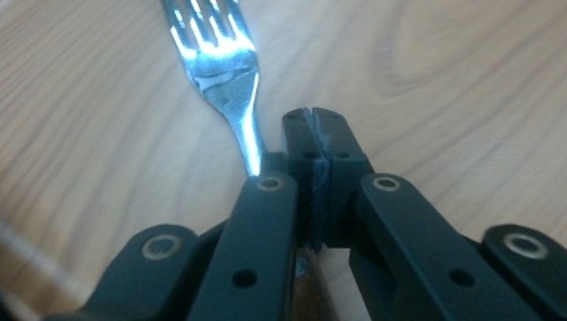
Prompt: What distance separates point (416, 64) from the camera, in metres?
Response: 0.115 m

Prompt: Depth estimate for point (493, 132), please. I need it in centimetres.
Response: 11.6 cm

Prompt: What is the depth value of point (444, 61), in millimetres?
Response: 116 mm

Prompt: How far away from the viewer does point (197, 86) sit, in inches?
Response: 4.2 in

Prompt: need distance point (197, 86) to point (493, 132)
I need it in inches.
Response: 4.2 in

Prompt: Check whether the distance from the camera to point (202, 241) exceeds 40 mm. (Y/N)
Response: Y

